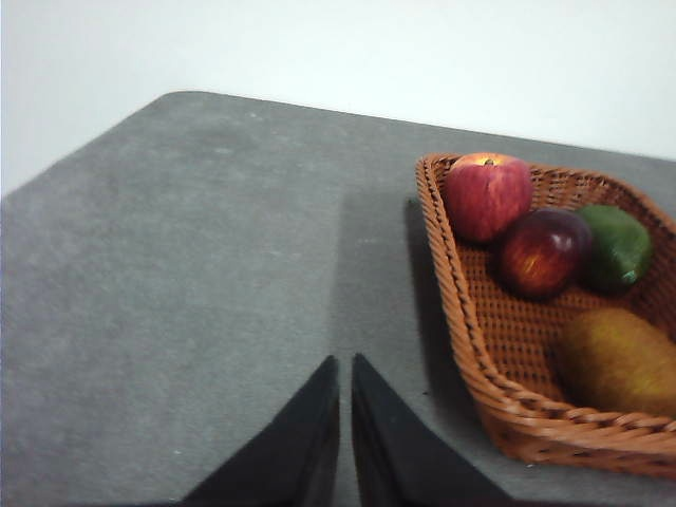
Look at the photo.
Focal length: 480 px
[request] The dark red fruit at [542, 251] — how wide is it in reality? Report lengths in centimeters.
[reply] approx. 6.8cm
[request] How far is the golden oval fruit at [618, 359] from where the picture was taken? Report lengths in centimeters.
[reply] approx. 24.9cm
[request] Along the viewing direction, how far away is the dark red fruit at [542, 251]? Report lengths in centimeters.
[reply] approx. 31.8cm
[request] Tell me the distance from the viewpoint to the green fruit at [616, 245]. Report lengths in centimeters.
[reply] approx. 33.8cm
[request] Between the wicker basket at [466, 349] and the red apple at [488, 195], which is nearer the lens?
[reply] the wicker basket
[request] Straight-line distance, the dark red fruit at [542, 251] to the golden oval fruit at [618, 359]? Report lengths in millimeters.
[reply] approx. 89mm
